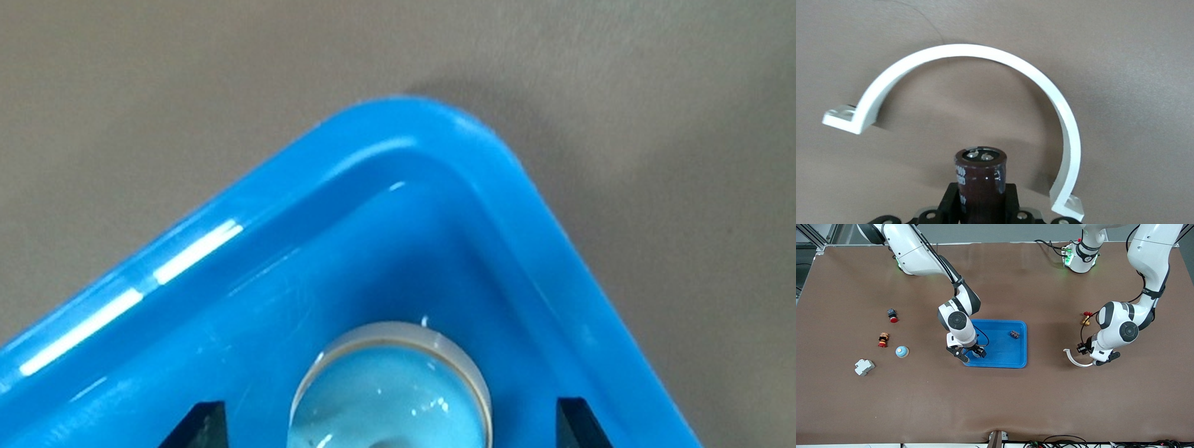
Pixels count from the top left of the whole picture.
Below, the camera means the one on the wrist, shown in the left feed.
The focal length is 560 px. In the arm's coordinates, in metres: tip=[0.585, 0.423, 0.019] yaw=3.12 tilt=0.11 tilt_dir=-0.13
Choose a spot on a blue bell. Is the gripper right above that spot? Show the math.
Blue bell: pixel (392, 440)
Where the gripper would land: (390, 409)
Gap right in the picture ≈ 0.003 m
Gap up in the picture ≈ -0.003 m
Picture right, in the arm's axes = (cos(yaw), sin(yaw)) = (cos(3.12), sin(3.12)) = (-1.000, 0.022)
Picture up, in the arm's axes = (-sin(yaw), cos(yaw)) = (-0.022, -1.000)
Move = gap right × picture right + gap up × picture up = 0.003 × (-1.000, 0.022) + (-0.003) × (-0.022, -1.000) = (-0.003, 0.003) m
New position = tip + move = (0.585, 0.423) + (-0.003, 0.003) = (0.582, 0.426) m
Length of the move = √((-0.003)² + 0.003²) = 0.004 m
Lined up (within 0.02 m)? 0.004 < 0.02, so yes
